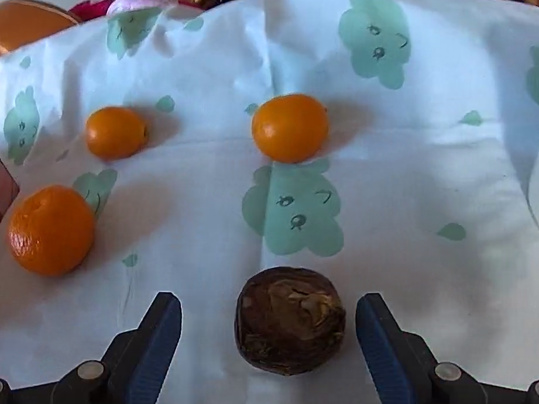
To pan the camera from the brown wrinkled fruit at column 289, row 311 toward the large orange at column 52, row 224, which way should it not turn, left or right?
right
Which side of the brown wrinkled fruit at column 289, row 311, right or left in the image, would need padding to protect it from a sideways knock against the large orange at column 52, row 224?
left
